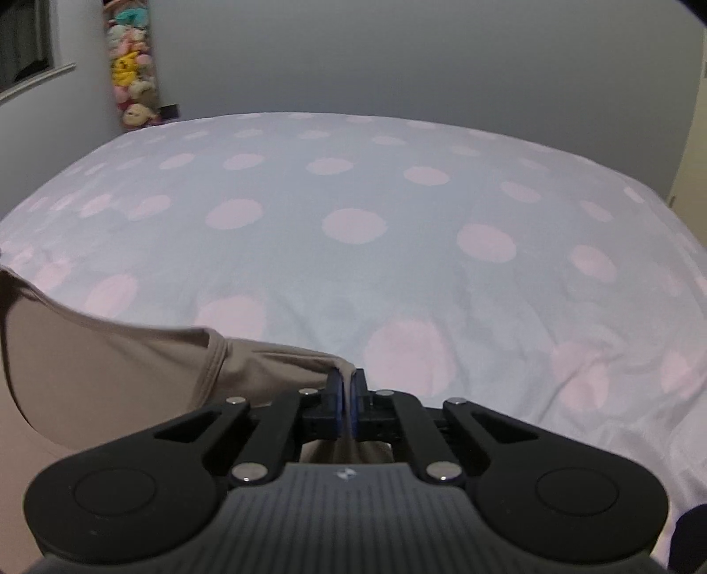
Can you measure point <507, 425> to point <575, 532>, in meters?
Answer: Close to 0.041m.
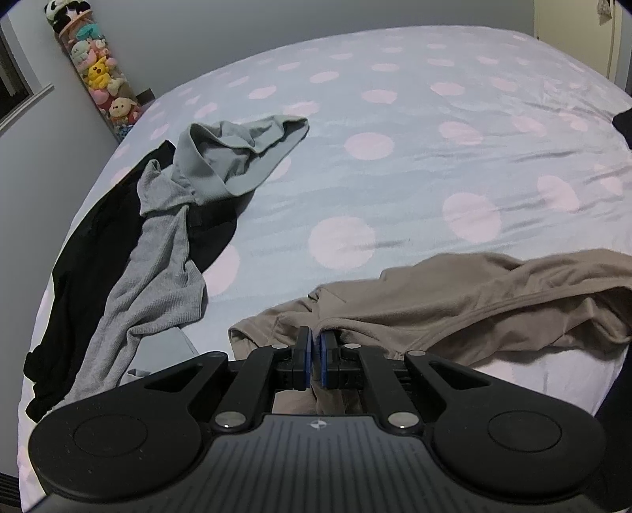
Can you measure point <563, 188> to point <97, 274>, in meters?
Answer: Close to 0.672m.
